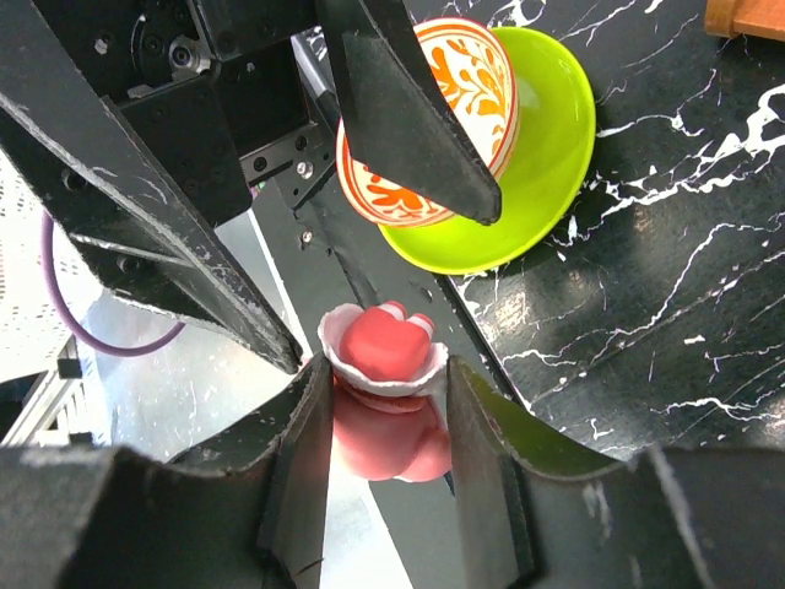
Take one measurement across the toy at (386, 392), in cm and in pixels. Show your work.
Physical span ≈ 5.1 cm
Edge pixels: (381, 306), (391, 478)
Apparent span = √((391 − 381)² + (478 − 306)²) = 172 px
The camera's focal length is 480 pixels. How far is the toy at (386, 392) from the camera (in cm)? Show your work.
Depth = focal length × physical span / apparent span = 480 × 5.1 / 172 = 14.2 cm
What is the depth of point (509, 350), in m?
0.279
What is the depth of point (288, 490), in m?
0.078
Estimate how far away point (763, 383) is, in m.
0.207
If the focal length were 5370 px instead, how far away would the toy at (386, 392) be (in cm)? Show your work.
Depth = focal length × physical span / apparent span = 5370 × 5.1 / 172 = 159.2 cm
